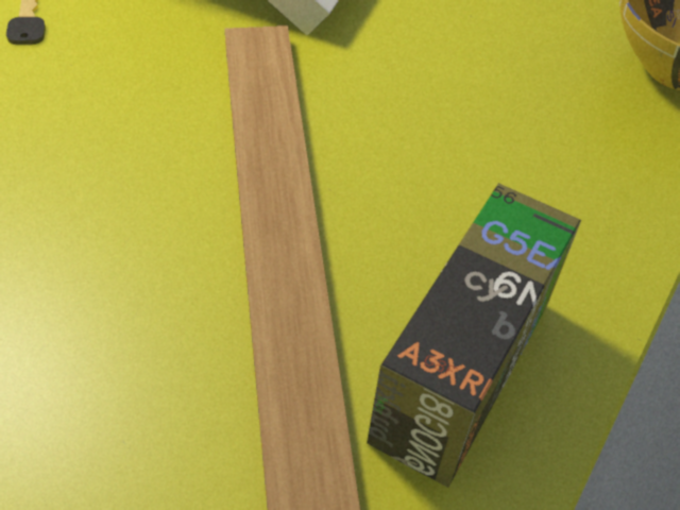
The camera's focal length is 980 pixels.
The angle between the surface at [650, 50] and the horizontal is 69°.
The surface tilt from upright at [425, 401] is 0°.
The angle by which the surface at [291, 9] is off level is 90°.
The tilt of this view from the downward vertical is 38°.
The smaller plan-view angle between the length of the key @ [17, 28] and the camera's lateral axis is 85°.
